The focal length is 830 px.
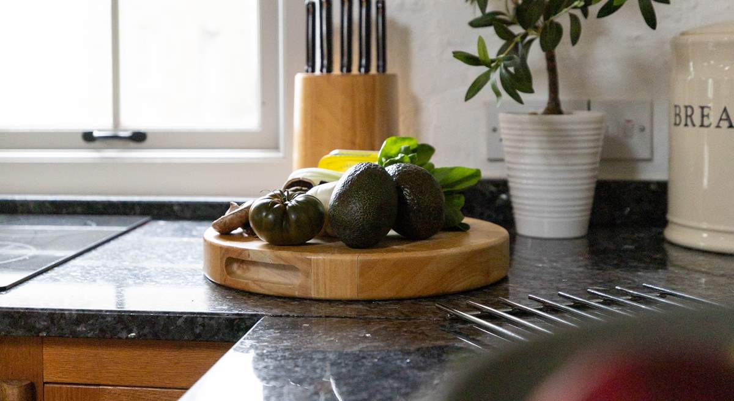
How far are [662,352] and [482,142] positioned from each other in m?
1.30

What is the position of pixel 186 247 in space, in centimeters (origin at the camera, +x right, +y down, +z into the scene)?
(-30, 8, 137)

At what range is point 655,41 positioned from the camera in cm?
152

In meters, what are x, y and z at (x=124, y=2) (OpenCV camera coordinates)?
(-0.52, -0.42, 1.77)

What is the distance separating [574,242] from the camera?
1405mm

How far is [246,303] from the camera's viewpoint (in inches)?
39.7

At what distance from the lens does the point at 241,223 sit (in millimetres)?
1149

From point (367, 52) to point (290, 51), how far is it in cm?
21

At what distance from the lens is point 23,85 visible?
1.83 m

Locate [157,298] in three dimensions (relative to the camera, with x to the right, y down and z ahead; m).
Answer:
(-0.26, 0.12, 1.03)

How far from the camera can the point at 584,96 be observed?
5.06 ft

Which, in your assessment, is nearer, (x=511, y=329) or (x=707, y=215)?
(x=511, y=329)

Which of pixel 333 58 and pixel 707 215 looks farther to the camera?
pixel 333 58

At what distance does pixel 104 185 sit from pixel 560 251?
94cm

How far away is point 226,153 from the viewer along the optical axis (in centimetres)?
175

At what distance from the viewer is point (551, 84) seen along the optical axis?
142cm

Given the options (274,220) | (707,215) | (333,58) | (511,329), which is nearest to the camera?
(511,329)

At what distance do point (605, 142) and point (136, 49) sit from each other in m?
0.99

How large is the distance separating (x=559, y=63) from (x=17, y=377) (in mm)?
1056

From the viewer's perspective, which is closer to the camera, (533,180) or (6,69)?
(533,180)

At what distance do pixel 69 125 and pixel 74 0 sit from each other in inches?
10.6

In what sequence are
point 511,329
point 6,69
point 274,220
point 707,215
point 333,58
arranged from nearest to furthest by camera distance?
point 511,329 < point 274,220 < point 707,215 < point 333,58 < point 6,69

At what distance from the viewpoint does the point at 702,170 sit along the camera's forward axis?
1.27 meters
